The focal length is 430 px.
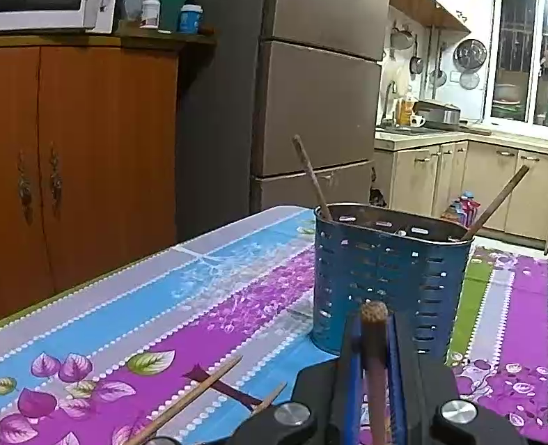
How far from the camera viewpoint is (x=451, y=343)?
428 mm

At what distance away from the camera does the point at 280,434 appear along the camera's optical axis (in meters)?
0.073

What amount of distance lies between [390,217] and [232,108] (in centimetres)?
78.3

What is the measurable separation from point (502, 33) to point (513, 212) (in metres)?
1.599

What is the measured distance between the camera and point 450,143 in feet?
8.425

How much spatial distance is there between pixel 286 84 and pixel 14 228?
74.8cm

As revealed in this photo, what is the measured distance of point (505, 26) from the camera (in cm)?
300.3

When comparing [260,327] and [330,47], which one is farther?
[330,47]

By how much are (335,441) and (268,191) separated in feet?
3.427

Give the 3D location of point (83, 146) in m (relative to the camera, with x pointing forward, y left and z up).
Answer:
(0.935, 0.461, 0.175)

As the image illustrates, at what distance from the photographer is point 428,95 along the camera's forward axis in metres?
3.367

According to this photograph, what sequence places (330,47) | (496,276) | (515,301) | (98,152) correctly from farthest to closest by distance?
1. (330,47)
2. (98,152)
3. (496,276)
4. (515,301)

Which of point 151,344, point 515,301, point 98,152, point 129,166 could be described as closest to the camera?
point 151,344

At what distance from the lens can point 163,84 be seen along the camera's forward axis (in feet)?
3.532

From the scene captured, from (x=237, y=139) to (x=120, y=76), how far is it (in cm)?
35.5

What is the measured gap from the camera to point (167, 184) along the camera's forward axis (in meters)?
1.171

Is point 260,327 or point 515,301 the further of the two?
point 515,301

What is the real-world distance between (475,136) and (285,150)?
235.0 cm

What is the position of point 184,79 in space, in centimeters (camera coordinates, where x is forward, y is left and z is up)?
(123.2, 28.5, 42.4)

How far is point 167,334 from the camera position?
0.454m

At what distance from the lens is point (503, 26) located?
9.904 feet

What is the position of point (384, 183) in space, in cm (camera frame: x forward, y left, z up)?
(191.7, -50.3, 18.1)

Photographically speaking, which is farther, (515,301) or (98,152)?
(98,152)
